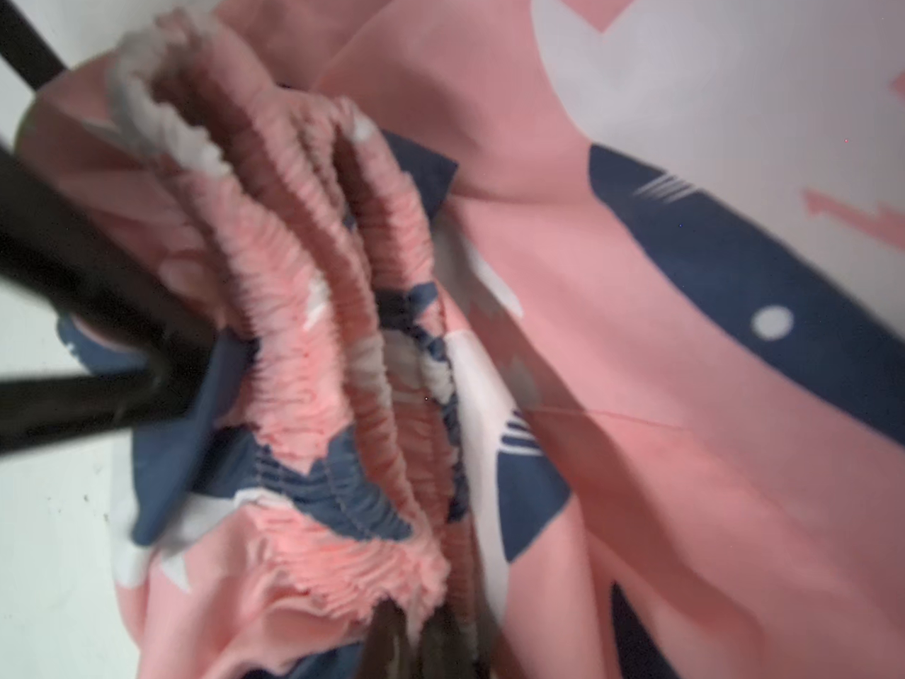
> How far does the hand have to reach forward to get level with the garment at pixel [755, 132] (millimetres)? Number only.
31
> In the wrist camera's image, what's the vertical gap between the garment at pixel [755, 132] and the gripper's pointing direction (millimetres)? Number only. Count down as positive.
-83
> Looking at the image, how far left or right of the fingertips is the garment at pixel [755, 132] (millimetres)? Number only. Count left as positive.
-63
